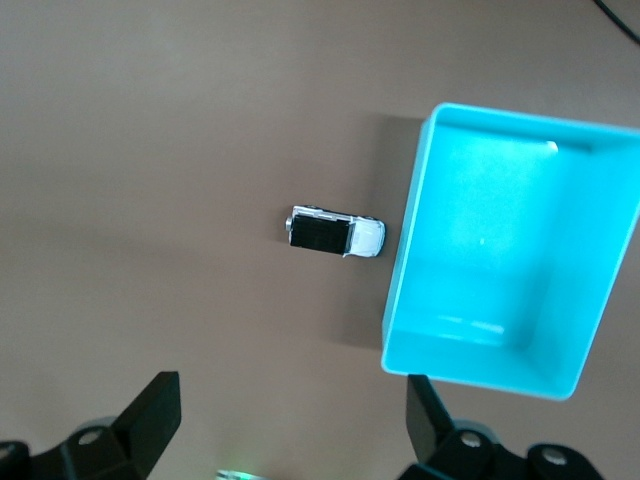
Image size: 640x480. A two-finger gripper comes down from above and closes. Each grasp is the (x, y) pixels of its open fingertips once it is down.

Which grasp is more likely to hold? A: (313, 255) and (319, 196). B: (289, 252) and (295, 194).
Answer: A

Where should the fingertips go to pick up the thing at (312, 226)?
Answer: [[331, 254], [341, 205]]

